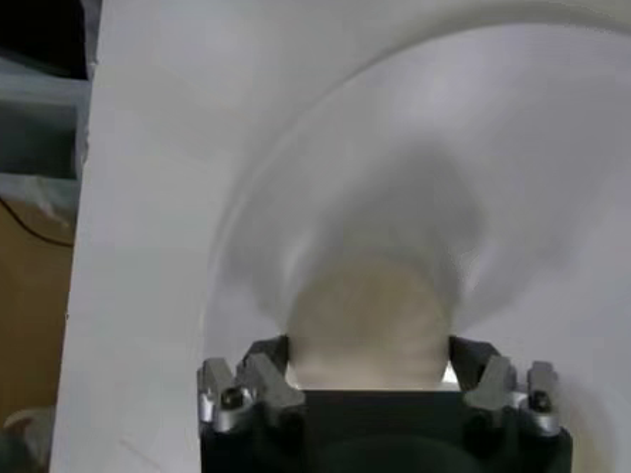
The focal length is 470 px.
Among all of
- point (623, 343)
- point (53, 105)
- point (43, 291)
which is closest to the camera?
point (623, 343)

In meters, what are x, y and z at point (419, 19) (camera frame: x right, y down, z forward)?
(0.055, -0.115, 0.240)

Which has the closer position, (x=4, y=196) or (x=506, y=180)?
(x=506, y=180)

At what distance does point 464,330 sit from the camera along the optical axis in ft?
0.77

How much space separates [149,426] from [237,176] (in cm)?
14.7

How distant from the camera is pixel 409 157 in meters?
0.23

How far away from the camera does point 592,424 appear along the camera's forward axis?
0.746 feet

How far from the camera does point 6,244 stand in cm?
102.1

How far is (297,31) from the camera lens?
0.25 m

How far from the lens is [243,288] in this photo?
23.9 centimetres

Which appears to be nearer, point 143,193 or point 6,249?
point 143,193

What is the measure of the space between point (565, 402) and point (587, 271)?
0.226 ft

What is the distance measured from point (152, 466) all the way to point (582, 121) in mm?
289

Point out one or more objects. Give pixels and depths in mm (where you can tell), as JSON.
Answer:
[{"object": "baozi", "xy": [366, 319]}, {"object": "plate", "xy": [572, 187], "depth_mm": 222}]

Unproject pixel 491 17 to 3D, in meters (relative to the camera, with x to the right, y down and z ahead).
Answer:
(0.092, -0.114, 0.235)

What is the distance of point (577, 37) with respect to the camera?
0.666 ft

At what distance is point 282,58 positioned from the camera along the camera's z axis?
9.86 inches

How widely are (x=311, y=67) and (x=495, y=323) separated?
166 mm
